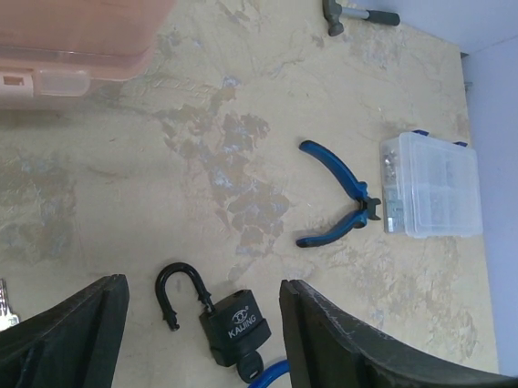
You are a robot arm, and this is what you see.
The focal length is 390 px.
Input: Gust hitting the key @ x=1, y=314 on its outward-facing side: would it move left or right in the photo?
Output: right
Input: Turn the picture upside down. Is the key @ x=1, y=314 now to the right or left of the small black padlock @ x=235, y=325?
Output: right
